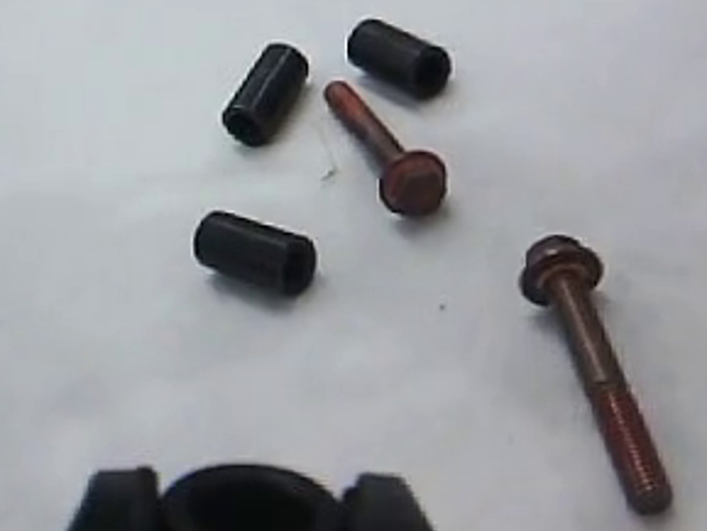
lens-to-point [177, 108] distance: 42.4 cm
lens-to-point [514, 62] distance: 38.7 cm
lens-to-point [319, 289] distance: 33.9 cm
lens-to-point [37, 453] distance: 32.5 cm
lens-to-point [101, 15] distance: 48.8 cm
lens-to-point [108, 170] distance: 40.9 cm
point [566, 507] ↔ point [514, 62] distance: 16.6 cm
sensor-to-point [566, 507] distance: 27.1 cm
